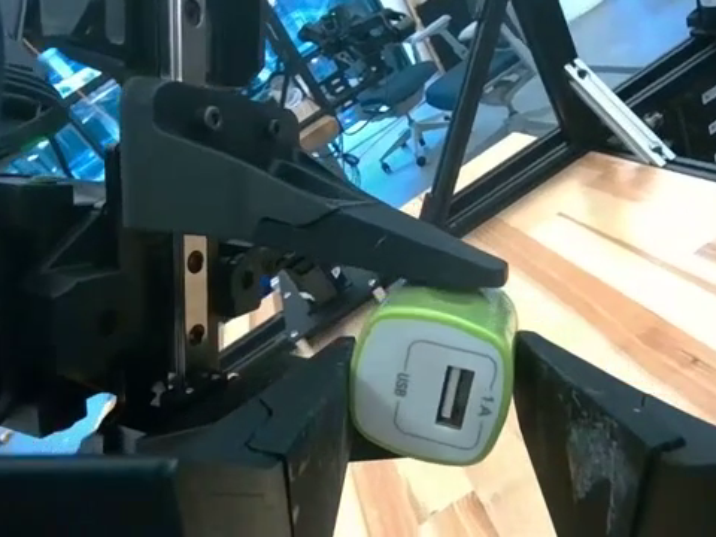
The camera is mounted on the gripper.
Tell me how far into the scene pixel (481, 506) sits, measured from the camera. 0.296 metres.
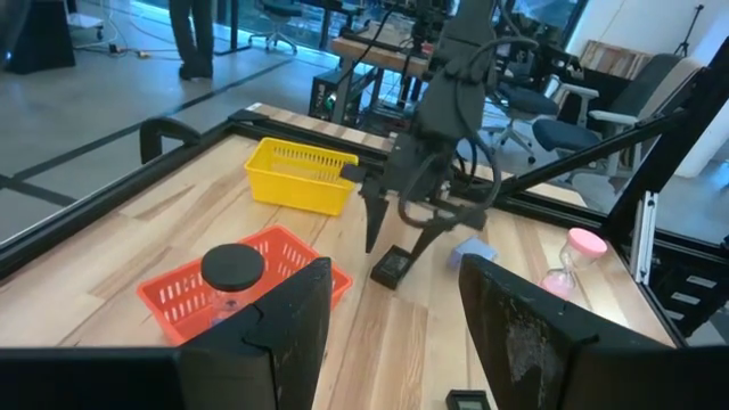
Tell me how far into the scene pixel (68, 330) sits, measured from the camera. 0.312 metres.
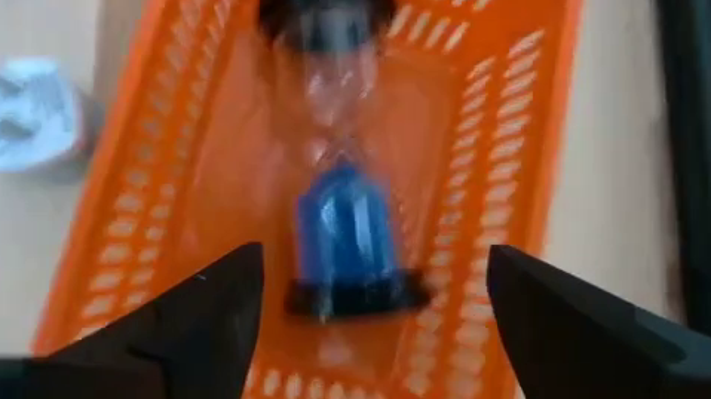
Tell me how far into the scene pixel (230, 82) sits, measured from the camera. 0.171 metres.
